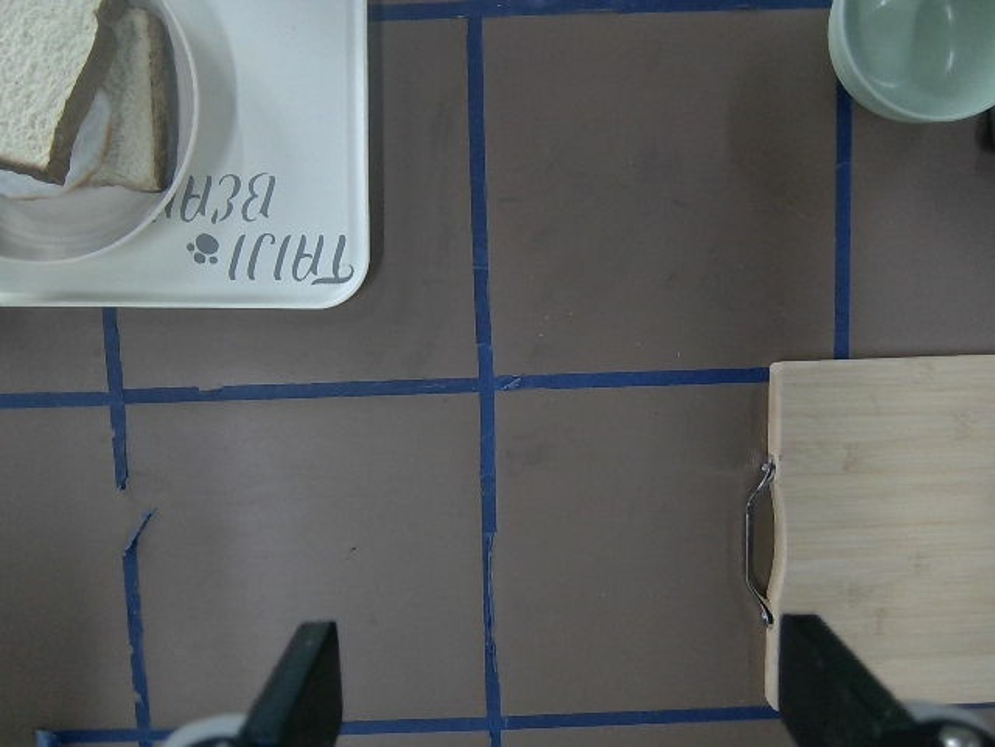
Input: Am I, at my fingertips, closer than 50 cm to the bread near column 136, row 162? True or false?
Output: True.
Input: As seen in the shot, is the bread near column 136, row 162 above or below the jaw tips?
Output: Above.
